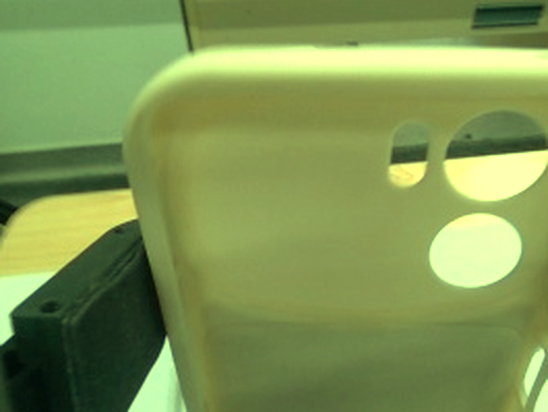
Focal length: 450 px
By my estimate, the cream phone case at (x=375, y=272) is 8.3 centimetres from the camera.
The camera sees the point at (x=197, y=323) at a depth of 9.1 centimetres.
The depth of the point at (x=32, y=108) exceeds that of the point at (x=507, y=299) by 120.6 centimetres.
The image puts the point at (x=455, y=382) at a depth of 9.8 centimetres.
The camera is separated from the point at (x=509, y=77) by 6.1 centimetres.
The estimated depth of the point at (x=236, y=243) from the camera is 8.2 centimetres.
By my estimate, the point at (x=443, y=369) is 9.5 centimetres from the camera.
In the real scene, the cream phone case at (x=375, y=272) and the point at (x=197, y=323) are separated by 3.7 centimetres, point to point.
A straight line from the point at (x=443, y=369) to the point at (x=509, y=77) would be 6.4 centimetres long.
